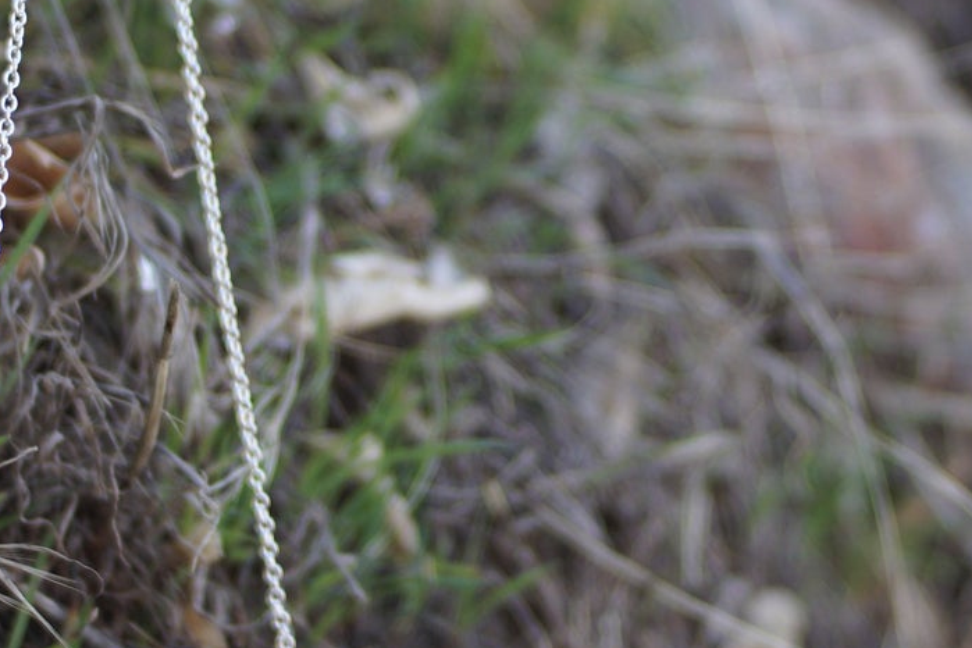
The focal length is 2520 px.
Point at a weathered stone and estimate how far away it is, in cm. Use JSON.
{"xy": [862, 148], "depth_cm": 52.9}
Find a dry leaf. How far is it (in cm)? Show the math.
Position in the image: (374, 296)
Edge pixels: (260, 317), (487, 282)
Apparent size = sqrt((487 - 260)^2 + (317 - 282)^2) = 230 px
Real size: about 3.9 cm
Depth = focal length * real size / apparent size = 2520 * 3.9 / 230 = 42.7 cm
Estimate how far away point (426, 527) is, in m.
0.428
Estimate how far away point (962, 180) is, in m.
0.543
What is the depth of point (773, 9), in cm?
54.6
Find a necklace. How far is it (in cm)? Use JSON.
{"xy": [220, 260], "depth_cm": 38.9}
